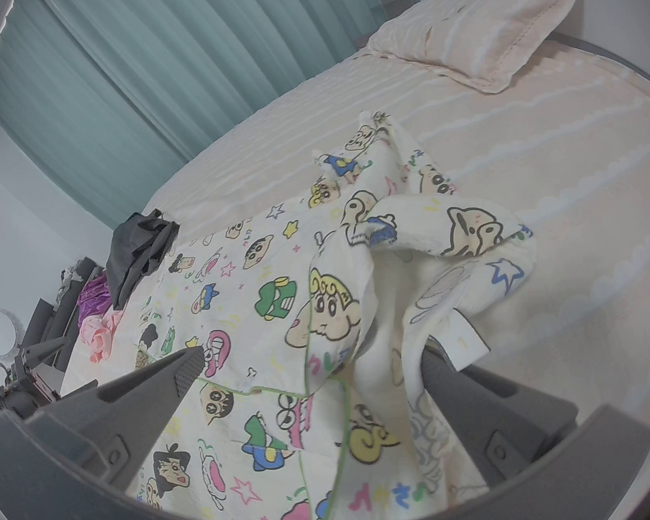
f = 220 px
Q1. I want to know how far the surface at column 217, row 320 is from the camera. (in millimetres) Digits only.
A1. 220

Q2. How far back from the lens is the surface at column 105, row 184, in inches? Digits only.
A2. 53.1

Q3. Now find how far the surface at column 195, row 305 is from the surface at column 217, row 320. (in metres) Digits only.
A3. 0.065

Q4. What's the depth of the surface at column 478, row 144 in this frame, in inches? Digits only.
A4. 7.4

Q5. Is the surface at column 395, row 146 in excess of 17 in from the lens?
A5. No.

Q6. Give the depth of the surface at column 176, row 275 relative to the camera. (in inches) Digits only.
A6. 12.6

